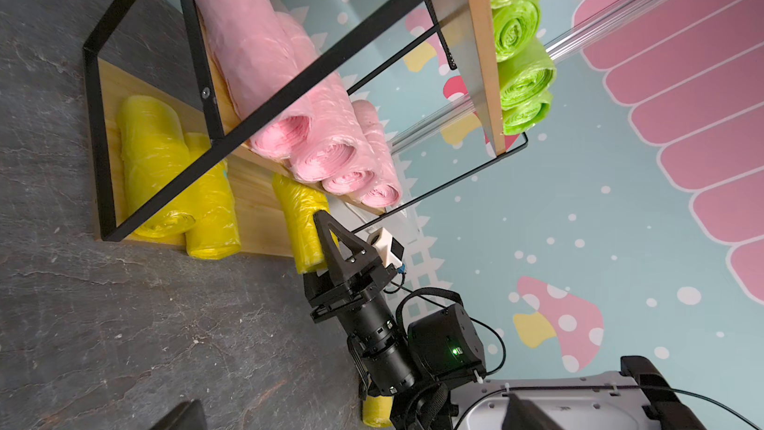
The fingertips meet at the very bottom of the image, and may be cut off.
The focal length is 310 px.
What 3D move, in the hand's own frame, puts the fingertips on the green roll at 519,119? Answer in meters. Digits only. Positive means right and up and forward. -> [0.177, 0.050, 0.284]
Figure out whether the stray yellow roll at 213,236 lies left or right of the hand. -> left
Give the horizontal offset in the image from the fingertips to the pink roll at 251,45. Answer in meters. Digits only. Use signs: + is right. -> -0.064
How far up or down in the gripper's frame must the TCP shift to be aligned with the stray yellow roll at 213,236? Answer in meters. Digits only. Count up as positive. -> -0.053
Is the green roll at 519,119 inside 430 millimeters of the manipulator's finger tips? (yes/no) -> yes
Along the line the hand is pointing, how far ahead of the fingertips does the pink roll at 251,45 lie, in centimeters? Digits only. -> 17.3
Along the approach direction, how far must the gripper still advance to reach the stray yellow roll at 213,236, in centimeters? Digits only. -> 23.5
